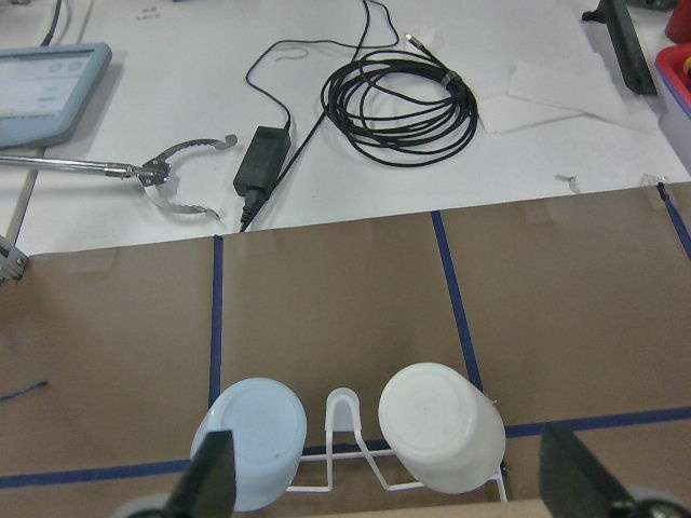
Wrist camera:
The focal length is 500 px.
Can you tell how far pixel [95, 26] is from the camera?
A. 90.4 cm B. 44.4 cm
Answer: A
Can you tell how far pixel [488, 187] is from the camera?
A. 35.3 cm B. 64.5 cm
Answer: B
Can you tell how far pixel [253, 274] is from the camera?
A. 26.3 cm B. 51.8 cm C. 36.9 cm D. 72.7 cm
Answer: B
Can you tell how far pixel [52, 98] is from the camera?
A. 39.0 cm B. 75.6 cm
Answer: B
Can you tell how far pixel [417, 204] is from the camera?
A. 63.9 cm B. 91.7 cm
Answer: A
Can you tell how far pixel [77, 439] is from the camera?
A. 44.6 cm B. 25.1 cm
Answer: A
